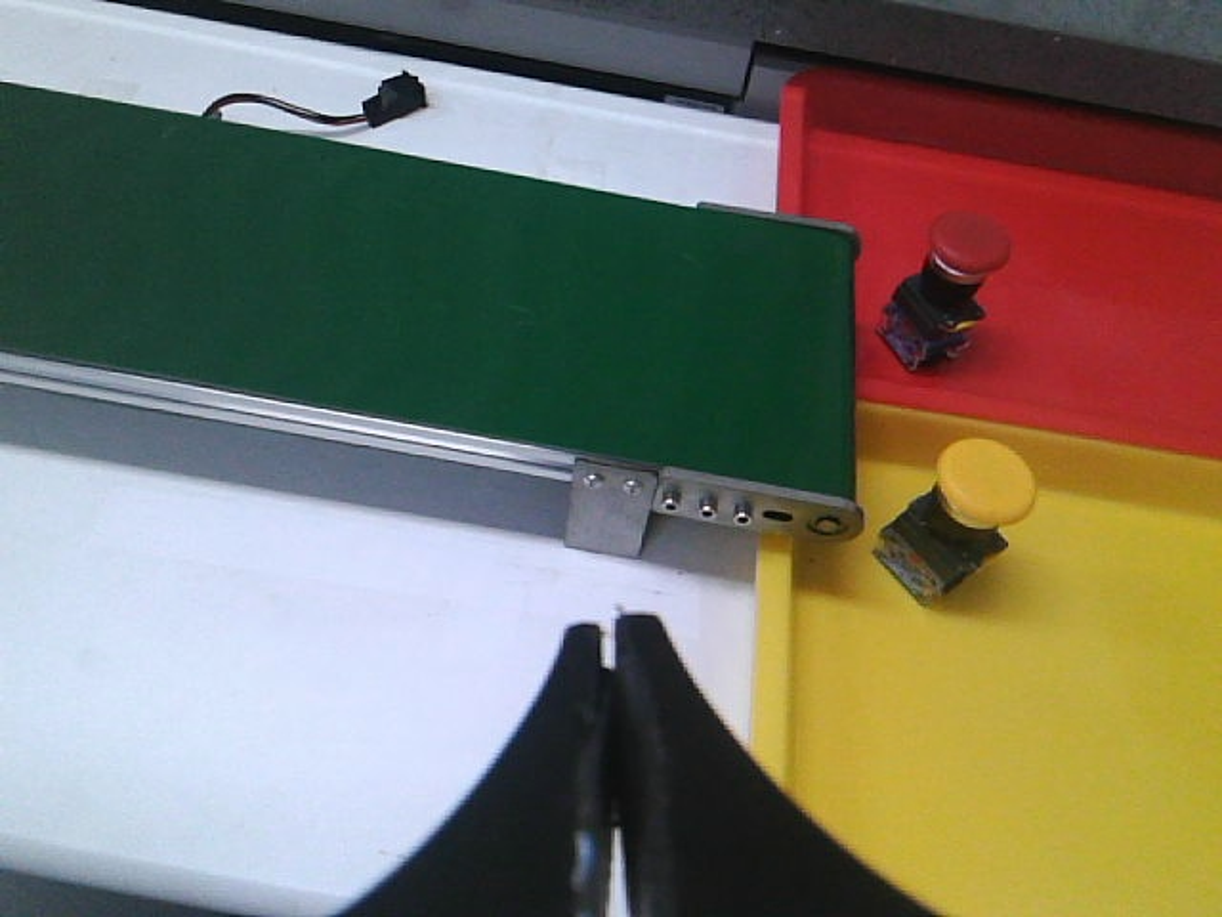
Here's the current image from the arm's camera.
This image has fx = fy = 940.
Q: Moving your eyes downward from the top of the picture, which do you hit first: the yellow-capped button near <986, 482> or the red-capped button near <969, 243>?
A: the red-capped button
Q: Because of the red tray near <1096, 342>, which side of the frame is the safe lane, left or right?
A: left
